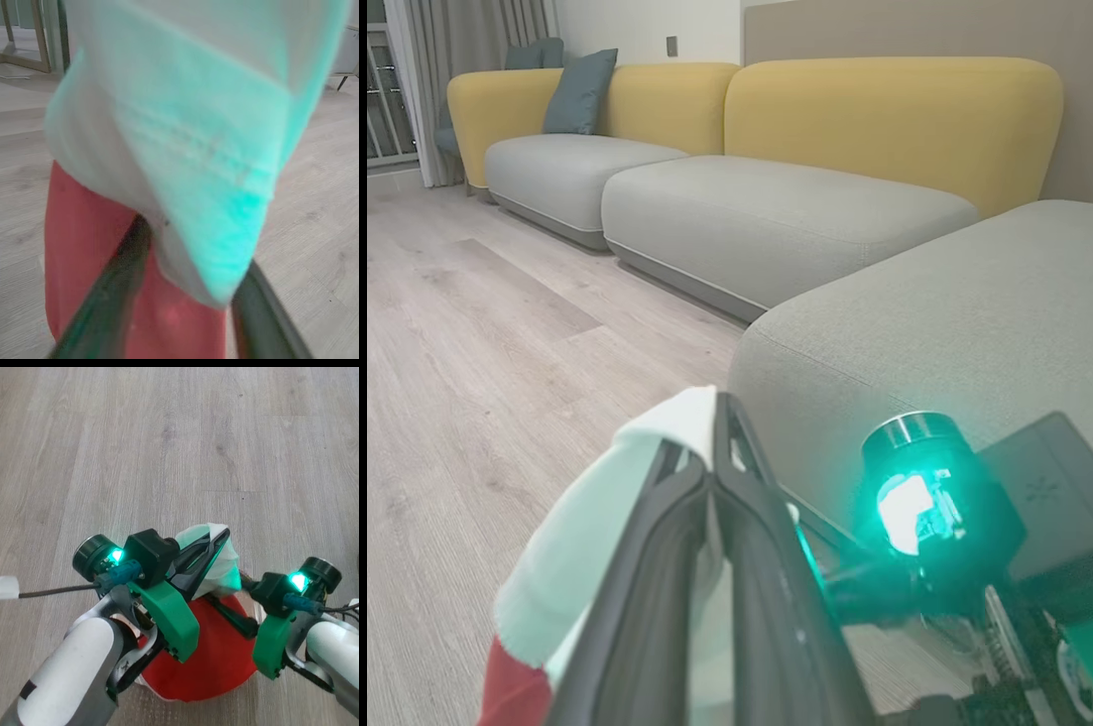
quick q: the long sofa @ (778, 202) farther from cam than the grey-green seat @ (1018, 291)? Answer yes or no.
Yes.
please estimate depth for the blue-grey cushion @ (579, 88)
260 cm.
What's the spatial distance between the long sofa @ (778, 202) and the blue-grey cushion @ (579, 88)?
194 cm.
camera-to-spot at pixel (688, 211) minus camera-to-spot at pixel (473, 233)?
-91 cm.
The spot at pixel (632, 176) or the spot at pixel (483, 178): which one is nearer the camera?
The spot at pixel (632, 176).
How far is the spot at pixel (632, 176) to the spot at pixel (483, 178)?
159 cm.
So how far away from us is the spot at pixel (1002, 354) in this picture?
59 cm.
